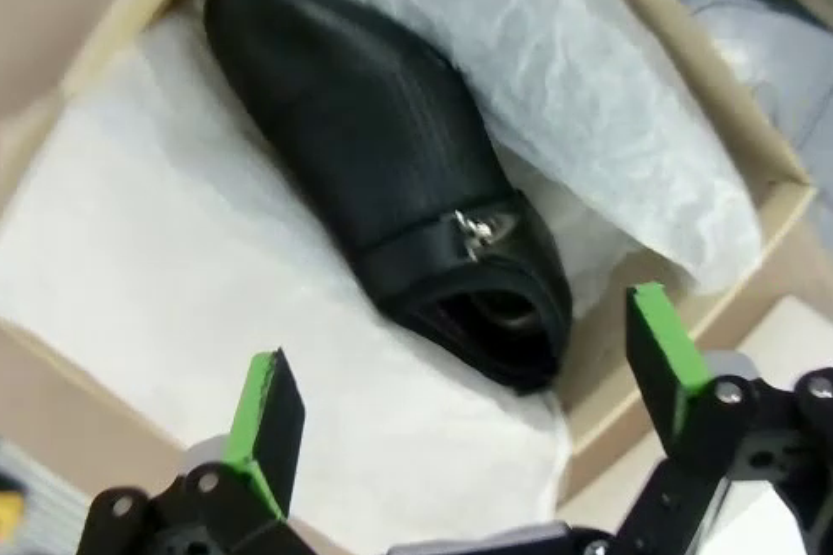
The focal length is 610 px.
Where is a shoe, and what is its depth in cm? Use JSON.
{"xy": [383, 193], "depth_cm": 27.1}
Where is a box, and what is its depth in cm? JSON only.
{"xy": [134, 14], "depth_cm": 24.8}
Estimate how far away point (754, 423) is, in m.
0.086
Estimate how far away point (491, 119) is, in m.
0.297
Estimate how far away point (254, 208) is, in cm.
27.8
